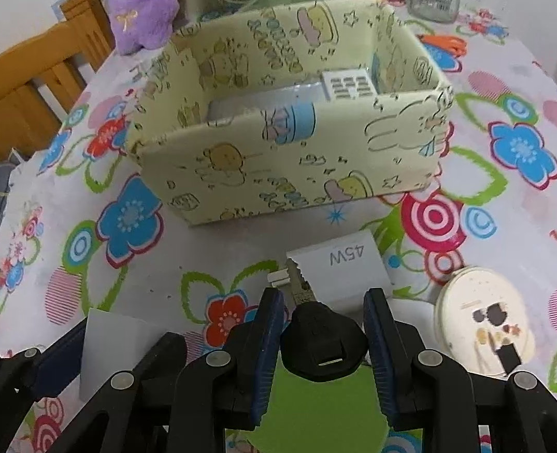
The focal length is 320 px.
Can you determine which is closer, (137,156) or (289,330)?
(289,330)

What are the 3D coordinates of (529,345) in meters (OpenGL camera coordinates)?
(0.159, -0.080, -0.149)

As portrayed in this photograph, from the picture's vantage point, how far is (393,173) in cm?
19.9

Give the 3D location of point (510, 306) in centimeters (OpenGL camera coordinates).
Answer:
(14.6, -5.3, -16.1)

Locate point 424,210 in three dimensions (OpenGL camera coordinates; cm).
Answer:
(10.8, 1.2, -22.0)

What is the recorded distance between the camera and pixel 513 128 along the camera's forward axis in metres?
0.24

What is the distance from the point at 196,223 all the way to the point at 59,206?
202 mm

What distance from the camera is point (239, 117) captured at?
0.519ft

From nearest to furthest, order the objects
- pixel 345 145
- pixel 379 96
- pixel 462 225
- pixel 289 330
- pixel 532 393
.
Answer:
pixel 532 393
pixel 289 330
pixel 379 96
pixel 345 145
pixel 462 225

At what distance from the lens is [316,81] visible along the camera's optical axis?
291mm

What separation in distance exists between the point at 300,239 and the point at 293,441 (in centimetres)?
13.8

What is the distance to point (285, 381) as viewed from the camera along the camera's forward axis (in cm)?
17.7

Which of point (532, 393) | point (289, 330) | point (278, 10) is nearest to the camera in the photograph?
point (532, 393)

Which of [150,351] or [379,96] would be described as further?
[379,96]

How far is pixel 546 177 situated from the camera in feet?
0.68

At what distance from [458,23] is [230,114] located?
0.37 metres

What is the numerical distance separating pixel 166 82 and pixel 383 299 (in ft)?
0.71

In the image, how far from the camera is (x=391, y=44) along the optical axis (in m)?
0.21

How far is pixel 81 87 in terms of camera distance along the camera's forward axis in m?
0.59

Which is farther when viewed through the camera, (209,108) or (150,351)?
(209,108)

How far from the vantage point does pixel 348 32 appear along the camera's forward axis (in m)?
0.25

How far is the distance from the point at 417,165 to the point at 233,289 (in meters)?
0.15

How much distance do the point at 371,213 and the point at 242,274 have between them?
104 millimetres
